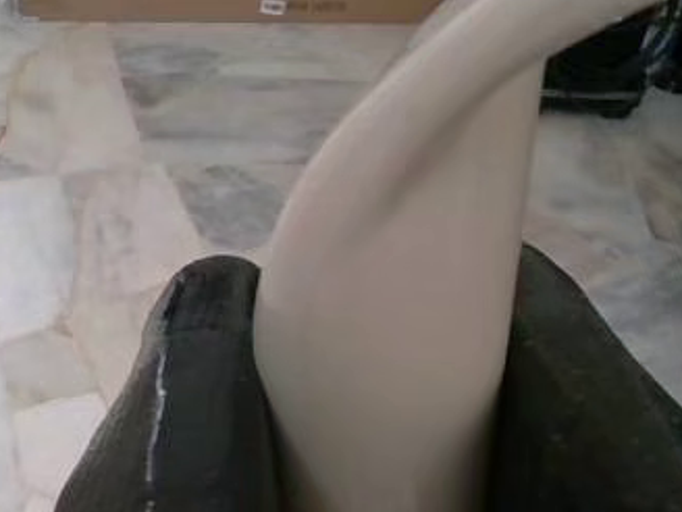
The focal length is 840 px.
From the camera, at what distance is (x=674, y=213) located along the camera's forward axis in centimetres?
143.5

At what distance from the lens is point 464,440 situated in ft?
0.227

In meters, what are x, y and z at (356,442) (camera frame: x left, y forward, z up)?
(-0.001, 0.068, -0.015)

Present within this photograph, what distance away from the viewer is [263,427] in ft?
0.216

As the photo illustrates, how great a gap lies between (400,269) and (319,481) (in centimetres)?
2.2

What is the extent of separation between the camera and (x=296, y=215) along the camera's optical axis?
64 mm

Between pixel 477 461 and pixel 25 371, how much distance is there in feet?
3.339

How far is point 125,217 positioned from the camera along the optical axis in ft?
4.118

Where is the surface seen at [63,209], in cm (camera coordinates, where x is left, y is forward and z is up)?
(42.4, 125.6, 7.2)

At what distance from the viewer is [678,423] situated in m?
0.068

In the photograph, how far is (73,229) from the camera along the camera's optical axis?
1.219 m

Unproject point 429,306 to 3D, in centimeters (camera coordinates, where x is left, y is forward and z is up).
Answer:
(-0.6, 6.3, -0.4)

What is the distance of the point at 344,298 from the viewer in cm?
6.2

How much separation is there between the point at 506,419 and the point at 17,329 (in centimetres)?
107.3

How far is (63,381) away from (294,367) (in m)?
0.995

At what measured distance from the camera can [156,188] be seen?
4.332ft
